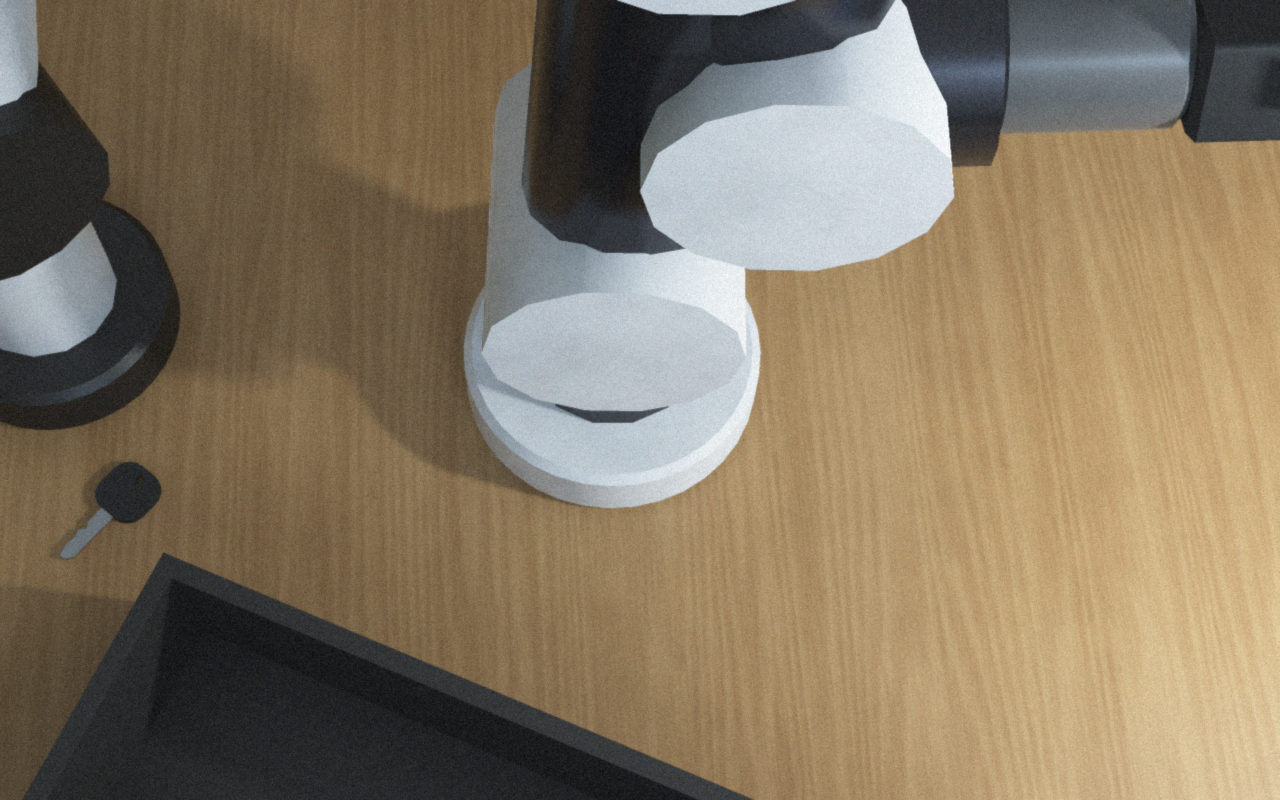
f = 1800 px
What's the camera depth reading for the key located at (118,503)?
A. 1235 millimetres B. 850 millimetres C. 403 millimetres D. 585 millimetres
B. 850 millimetres
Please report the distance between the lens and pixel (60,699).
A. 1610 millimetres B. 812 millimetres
B. 812 millimetres
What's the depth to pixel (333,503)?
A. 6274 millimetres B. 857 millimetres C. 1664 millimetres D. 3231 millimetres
B. 857 millimetres
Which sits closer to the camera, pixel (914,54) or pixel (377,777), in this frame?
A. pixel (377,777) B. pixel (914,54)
B. pixel (914,54)
